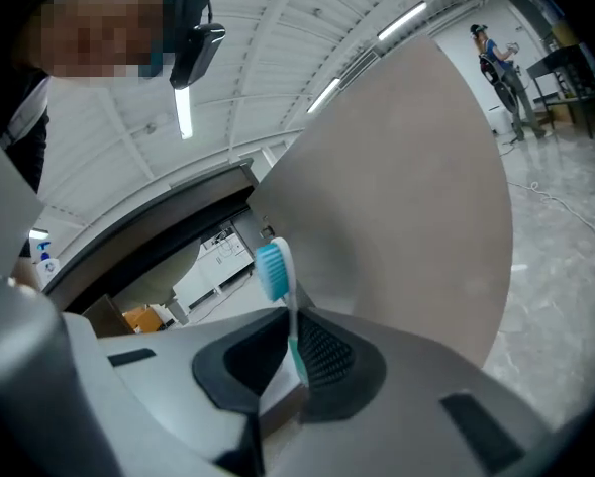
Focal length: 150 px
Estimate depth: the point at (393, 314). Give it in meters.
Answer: I'd estimate 0.208 m.
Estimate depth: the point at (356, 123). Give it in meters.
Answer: 0.112 m or so.
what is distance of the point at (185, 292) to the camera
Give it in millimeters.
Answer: It's 2558 mm away.
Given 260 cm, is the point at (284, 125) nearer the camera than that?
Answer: No
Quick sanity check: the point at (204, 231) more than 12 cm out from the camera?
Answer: Yes
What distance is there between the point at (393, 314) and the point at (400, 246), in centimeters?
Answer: Close to 13.6 cm.
